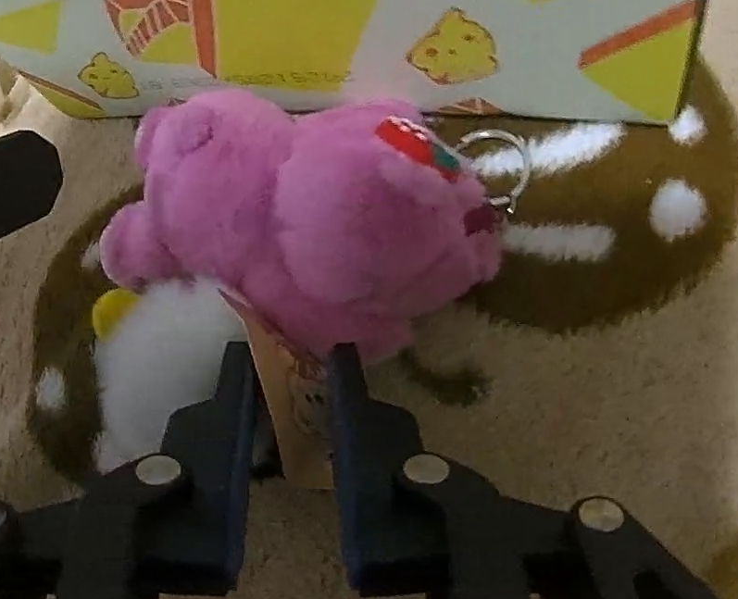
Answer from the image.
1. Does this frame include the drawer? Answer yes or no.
no
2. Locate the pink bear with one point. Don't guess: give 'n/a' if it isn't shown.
(x=302, y=221)
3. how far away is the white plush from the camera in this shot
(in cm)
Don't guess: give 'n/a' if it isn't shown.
12.8 centimeters
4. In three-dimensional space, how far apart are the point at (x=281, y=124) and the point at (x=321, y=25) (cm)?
2.9 centimeters
